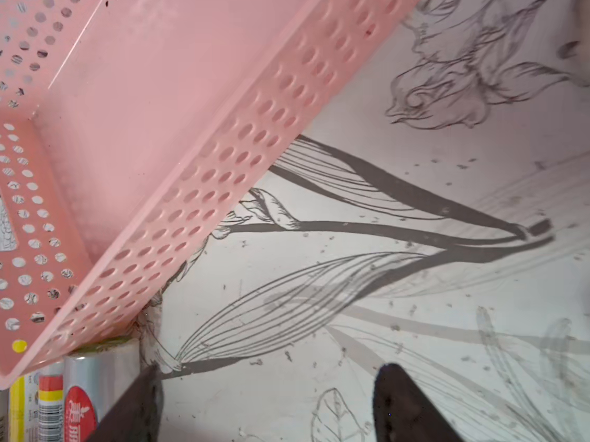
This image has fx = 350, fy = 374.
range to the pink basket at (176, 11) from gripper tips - 0.27m
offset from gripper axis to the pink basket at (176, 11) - left 0.08m, then up 0.08m
